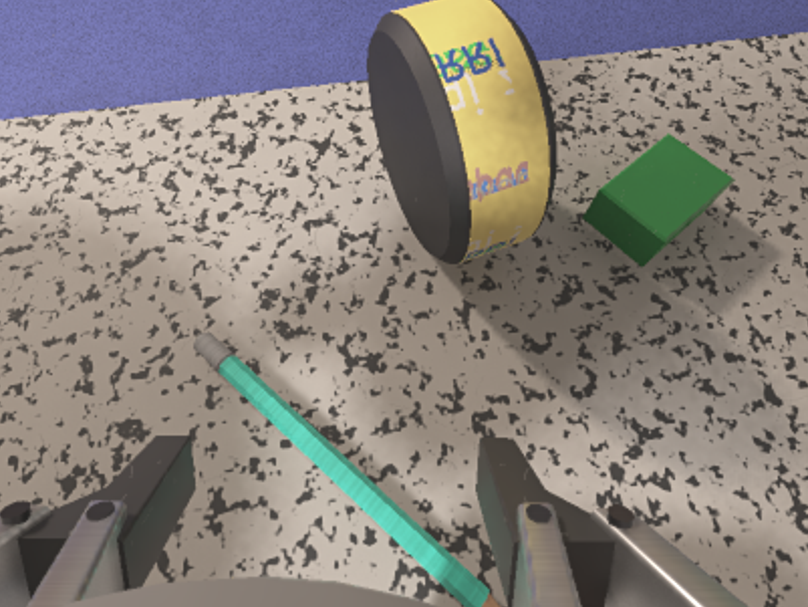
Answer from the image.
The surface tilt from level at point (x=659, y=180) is 0°.
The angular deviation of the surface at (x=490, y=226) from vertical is 8°.
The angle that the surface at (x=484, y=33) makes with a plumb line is 86°.
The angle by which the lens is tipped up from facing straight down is 24°.
